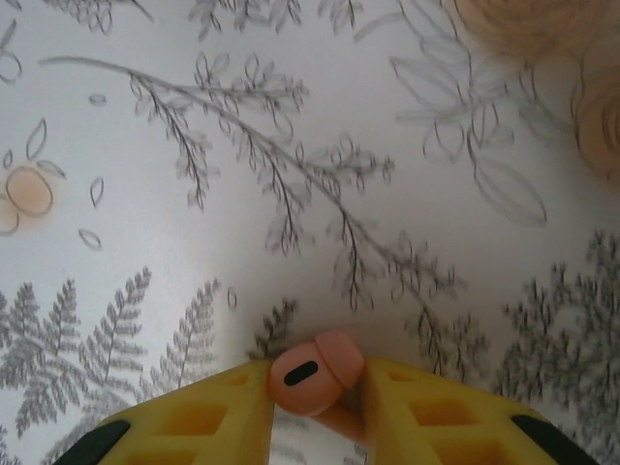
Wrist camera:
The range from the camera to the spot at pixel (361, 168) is 88 mm.
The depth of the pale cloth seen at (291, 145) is 88 mm.
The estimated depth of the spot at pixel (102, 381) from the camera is 100 mm.
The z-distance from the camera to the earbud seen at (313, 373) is 85 mm.
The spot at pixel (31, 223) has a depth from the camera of 96 mm.
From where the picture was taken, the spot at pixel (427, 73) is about 84 mm away.
